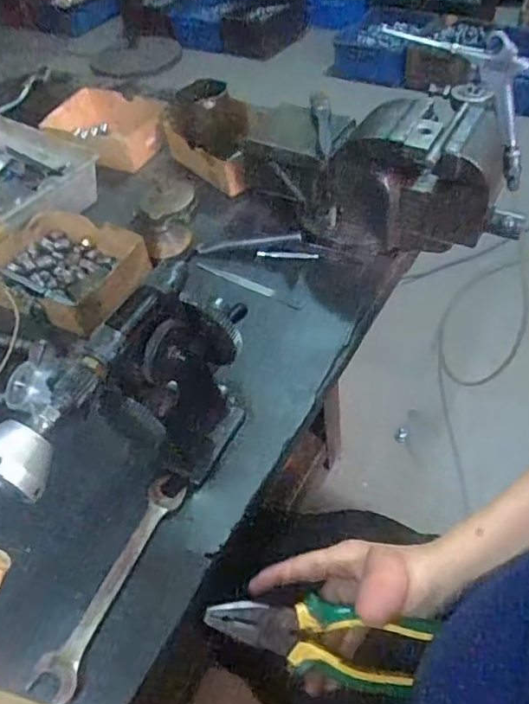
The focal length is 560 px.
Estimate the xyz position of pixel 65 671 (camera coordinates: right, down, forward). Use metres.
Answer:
(-0.140, 0.225, 0.412)

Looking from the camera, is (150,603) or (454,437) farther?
(454,437)

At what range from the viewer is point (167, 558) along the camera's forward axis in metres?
0.460

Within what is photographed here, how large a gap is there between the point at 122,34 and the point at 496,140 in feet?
2.453

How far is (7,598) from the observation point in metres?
0.449

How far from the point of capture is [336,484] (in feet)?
3.995

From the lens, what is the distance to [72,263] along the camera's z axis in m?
0.688

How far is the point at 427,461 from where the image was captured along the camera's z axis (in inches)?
48.11

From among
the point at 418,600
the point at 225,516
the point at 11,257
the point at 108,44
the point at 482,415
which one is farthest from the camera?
the point at 482,415

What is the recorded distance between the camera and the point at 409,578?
0.414 metres

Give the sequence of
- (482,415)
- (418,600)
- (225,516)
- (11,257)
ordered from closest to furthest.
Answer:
(418,600)
(225,516)
(11,257)
(482,415)

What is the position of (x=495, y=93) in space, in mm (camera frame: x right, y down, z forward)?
(267, -298, 616)

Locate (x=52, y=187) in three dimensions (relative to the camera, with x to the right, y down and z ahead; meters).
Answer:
(-0.280, -0.219, 0.735)

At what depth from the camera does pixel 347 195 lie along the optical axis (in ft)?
2.064

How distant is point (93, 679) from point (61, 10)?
1.086 metres

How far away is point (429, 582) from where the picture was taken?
41.4 centimetres

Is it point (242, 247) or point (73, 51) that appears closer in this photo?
point (242, 247)

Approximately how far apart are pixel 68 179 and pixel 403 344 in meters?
0.751

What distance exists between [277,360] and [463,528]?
236 mm

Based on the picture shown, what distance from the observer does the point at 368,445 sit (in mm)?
1223

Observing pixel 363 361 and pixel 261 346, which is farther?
pixel 363 361

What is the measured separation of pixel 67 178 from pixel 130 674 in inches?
23.18

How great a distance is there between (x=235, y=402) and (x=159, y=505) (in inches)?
4.59
